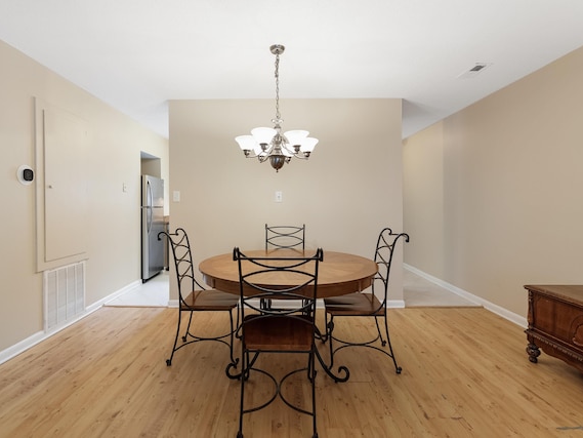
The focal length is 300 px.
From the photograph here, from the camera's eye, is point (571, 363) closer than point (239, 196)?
Yes

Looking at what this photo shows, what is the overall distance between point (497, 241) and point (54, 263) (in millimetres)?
4351

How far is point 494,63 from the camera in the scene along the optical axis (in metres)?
2.62

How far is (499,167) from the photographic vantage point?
322 cm

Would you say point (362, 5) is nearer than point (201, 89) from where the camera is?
Yes

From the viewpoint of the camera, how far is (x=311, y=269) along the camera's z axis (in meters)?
2.10

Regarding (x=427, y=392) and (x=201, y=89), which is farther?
(x=201, y=89)

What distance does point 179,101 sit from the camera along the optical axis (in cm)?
331

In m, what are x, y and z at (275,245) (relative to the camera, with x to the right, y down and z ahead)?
(-0.20, 0.30, 3.39)

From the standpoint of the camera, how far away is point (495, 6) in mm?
1895

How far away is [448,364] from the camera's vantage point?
7.27ft

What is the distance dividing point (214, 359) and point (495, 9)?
301 cm

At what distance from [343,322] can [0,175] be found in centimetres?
310

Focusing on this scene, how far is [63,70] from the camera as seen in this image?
2563mm

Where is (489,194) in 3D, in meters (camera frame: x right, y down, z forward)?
(2.14, -0.27, 3.36)

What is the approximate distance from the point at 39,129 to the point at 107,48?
890 mm

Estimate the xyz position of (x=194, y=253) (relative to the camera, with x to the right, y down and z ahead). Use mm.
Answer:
(-1121, 398, 3371)

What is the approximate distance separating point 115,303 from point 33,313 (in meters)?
1.13

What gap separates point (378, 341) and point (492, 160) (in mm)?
2287

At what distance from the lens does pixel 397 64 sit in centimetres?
261

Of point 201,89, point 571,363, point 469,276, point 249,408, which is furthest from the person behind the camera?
point 469,276

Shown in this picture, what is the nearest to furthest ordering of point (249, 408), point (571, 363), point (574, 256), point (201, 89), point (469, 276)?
point (249, 408), point (571, 363), point (574, 256), point (201, 89), point (469, 276)

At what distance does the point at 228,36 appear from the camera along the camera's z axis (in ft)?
6.98
